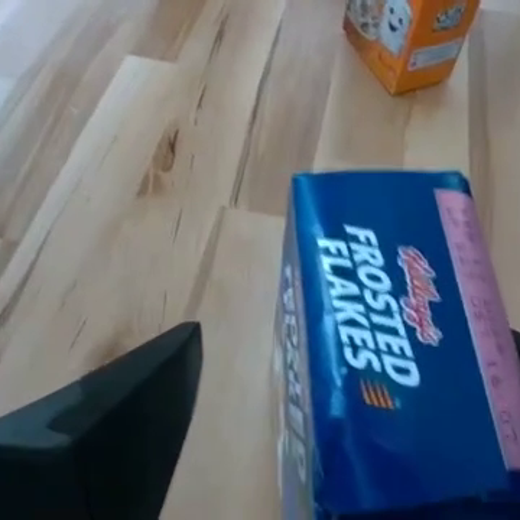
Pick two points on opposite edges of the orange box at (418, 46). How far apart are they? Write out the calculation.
Real size: about 7.0 cm
Endpoints: (354, 46), (461, 46)
Apparent size = 461 - 354 = 107 px
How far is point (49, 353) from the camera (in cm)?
20.3
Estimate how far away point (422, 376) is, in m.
0.078
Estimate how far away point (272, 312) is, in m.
0.220
